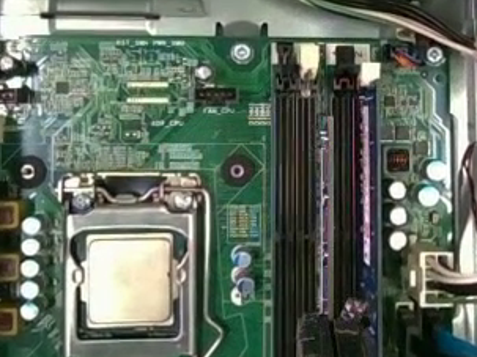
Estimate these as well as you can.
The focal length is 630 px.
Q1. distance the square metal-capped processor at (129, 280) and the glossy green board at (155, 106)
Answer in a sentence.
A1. The distance is about 6.2cm.

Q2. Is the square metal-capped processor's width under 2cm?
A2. no

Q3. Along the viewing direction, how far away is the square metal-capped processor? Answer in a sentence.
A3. It's 21.9cm away.

